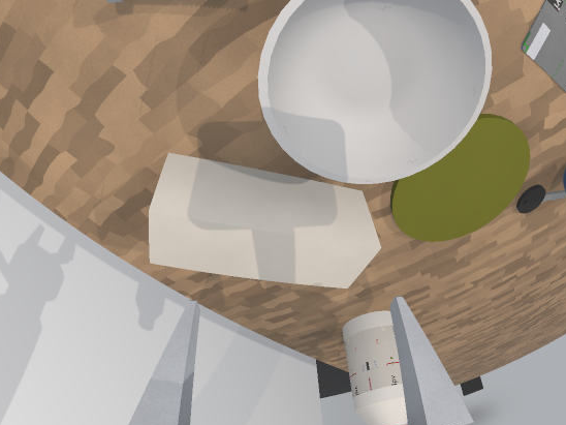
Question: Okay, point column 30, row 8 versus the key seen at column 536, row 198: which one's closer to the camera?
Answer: point column 30, row 8

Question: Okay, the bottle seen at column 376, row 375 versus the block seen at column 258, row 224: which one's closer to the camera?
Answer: the block

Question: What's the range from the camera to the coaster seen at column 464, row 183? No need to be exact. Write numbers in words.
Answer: sixteen centimetres

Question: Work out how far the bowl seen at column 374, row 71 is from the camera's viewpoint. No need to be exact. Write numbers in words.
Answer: eleven centimetres

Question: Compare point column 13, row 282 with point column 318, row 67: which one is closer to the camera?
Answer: point column 318, row 67

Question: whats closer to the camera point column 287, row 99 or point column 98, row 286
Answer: point column 287, row 99

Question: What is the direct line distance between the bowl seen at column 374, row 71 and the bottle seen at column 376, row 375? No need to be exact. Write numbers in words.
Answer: twenty-three centimetres

